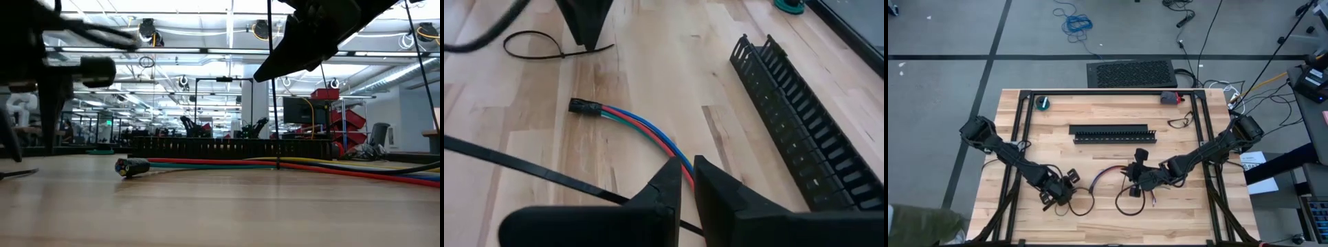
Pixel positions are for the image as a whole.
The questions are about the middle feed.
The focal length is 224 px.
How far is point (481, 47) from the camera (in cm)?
29.4
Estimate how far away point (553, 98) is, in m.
0.264
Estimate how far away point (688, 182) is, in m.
0.234
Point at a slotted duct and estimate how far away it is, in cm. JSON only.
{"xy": [795, 124], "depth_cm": 24.7}
